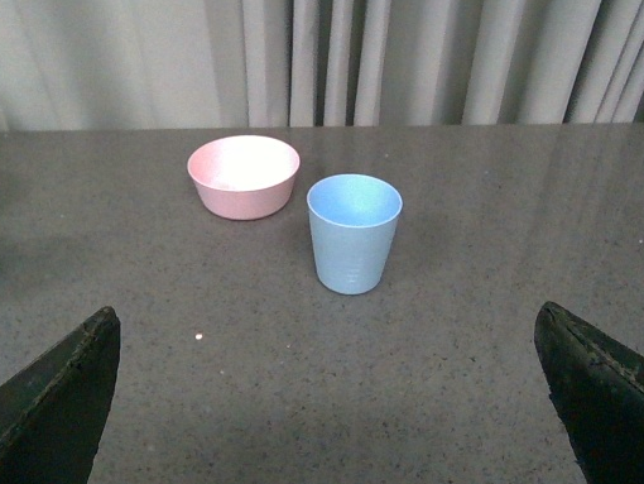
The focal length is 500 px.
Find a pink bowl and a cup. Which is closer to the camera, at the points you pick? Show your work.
Pink bowl: at (243, 175), depth ≈ 59.4 cm
Cup: at (355, 209), depth ≈ 44.6 cm
Depths: 44.6 < 59.4
Closer to the camera: cup
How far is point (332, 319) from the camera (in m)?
0.41
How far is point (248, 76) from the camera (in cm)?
67.3
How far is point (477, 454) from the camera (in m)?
0.31
